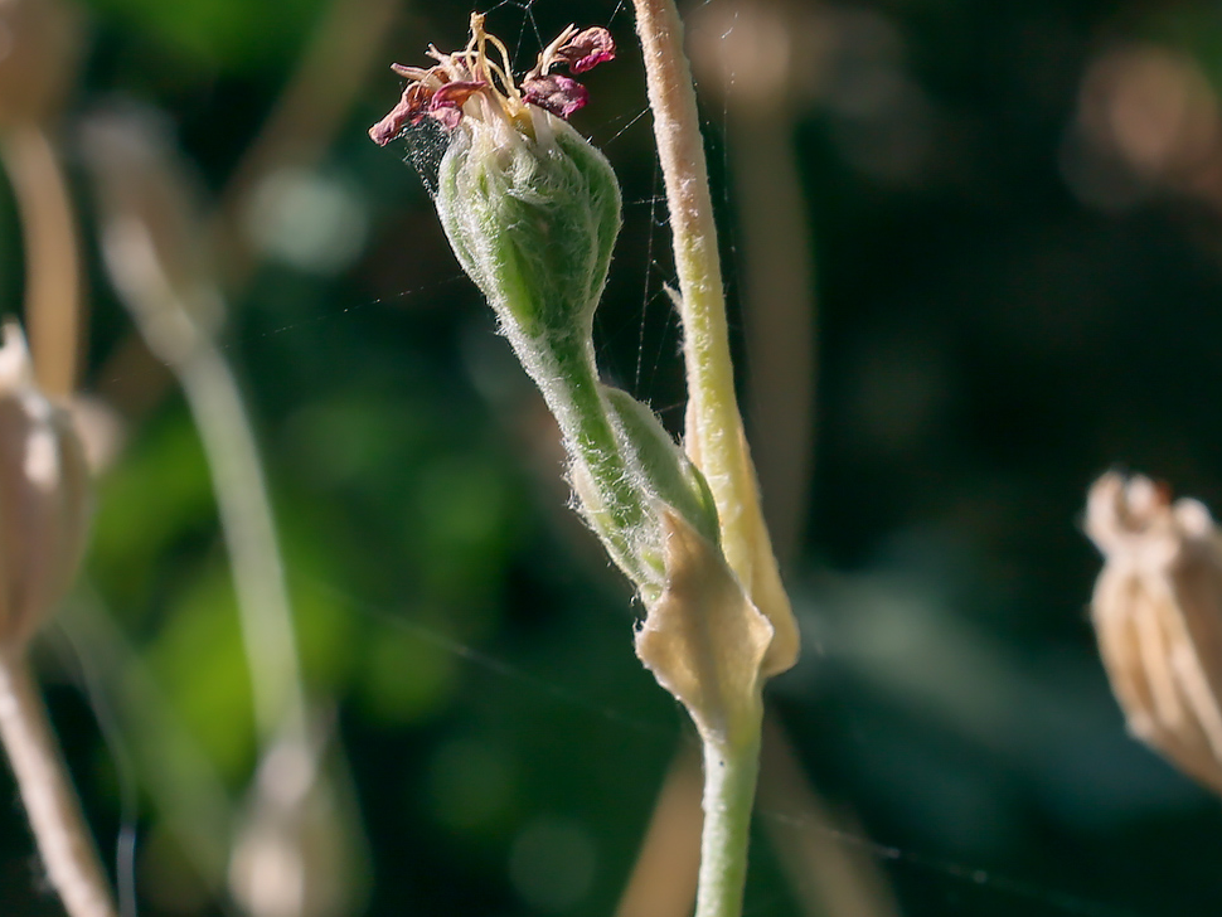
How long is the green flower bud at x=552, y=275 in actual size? 29 mm
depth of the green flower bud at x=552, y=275 145 mm
